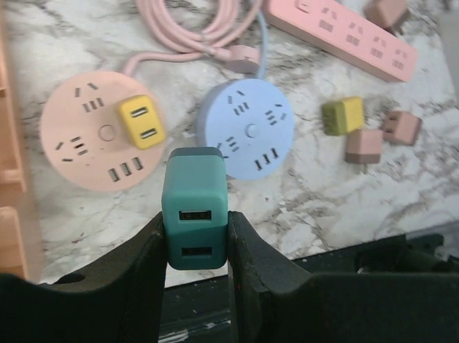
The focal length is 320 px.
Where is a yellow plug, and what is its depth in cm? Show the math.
Position in the image: (137, 113)
Edges: (130, 98), (154, 145)
Size in pixels = sqrt((154 - 130)^2 + (145 - 98)^2) = 53 px
Real size ≈ 4.0 cm
Depth = focal length * real size / size in pixels = 320 * 4.0 / 53 = 24.2 cm
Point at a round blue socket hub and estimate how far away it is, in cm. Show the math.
Position in the image: (244, 120)
Edges: (211, 89), (282, 161)
Size in pixels = sqrt((282 - 211)^2 + (161 - 89)^2) = 101 px
Real size ≈ 11.2 cm
Depth = focal length * real size / size in pixels = 320 * 11.2 / 101 = 35.5 cm
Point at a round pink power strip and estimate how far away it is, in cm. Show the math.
Position in the image: (92, 153)
Edges: (102, 71), (102, 191)
Size in pixels = 191 - 71 = 120 px
Real size ≈ 10.6 cm
Depth = focal length * real size / size in pixels = 320 * 10.6 / 120 = 28.3 cm
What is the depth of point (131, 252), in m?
0.093
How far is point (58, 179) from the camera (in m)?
0.300
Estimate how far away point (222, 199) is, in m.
0.120
